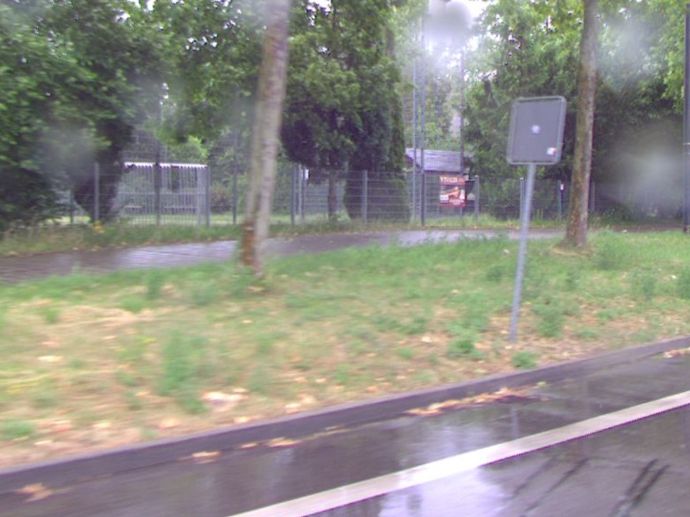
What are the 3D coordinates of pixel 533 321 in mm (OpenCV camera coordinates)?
(2090, 667, 10433)

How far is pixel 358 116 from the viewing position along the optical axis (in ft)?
76.2

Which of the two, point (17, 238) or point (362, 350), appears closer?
point (362, 350)

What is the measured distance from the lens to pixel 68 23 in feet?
57.1

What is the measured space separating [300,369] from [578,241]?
1061 cm

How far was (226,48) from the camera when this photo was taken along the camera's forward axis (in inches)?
812

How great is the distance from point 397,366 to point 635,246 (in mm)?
11507

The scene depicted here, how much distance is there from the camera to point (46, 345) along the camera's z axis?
25.0 feet

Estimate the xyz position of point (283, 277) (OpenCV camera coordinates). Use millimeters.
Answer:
(-762, 232, 11670)

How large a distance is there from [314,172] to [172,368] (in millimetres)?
18736

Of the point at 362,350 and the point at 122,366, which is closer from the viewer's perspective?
the point at 122,366

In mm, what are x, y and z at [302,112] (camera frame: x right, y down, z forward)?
(-1028, -3399, 22477)

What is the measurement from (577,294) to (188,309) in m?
5.25

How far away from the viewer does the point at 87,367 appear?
7.08 m

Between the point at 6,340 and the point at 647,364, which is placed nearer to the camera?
the point at 6,340

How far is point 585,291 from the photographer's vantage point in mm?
12517

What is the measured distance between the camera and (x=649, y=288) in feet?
42.6

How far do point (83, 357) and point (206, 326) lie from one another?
1.58 m

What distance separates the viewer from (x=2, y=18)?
16.0 m

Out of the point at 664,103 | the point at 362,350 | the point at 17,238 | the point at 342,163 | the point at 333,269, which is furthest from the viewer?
the point at 664,103

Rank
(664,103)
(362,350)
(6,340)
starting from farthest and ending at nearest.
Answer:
(664,103) > (362,350) > (6,340)

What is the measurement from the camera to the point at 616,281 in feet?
44.6

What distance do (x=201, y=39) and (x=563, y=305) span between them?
14.1 meters
